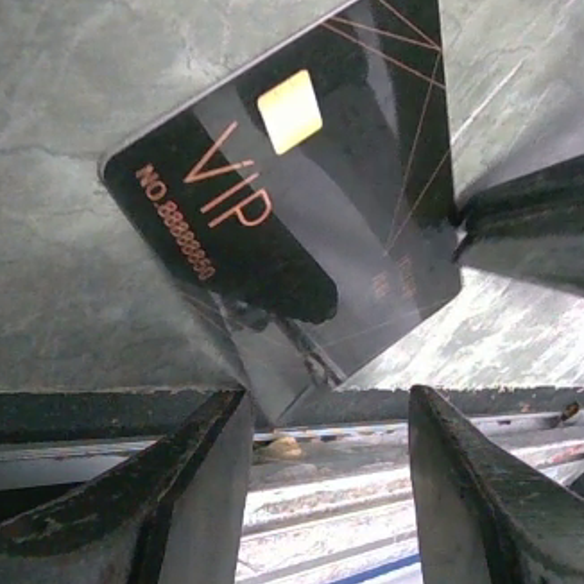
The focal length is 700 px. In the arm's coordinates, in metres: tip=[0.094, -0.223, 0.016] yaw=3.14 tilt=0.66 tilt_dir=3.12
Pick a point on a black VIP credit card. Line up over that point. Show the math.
Black VIP credit card: pixel (291, 196)
Going straight down, the gripper lands at: (318, 372)
Error right in the image: about -0.003 m
Error up in the image: about 0.052 m
Image right, in the arm's axes = (cos(yaw), sin(yaw)) = (cos(3.14), sin(3.14)) = (-1.000, 0.002)
Image up, in the arm's axes = (-sin(yaw), cos(yaw)) = (-0.002, -1.000)
Move = error right * image right + error up * image up = -0.003 * (-1.000, 0.002) + 0.052 * (-0.002, -1.000) = (0.003, -0.052) m
New position = tip + move = (0.094, -0.223) + (0.003, -0.052) = (0.097, -0.275) m
Length of the move = sqrt(0.003^2 + (-0.052)^2) = 0.052 m
Lined up before the move (within 0.02 m)? 0.052 >= 0.02, so no
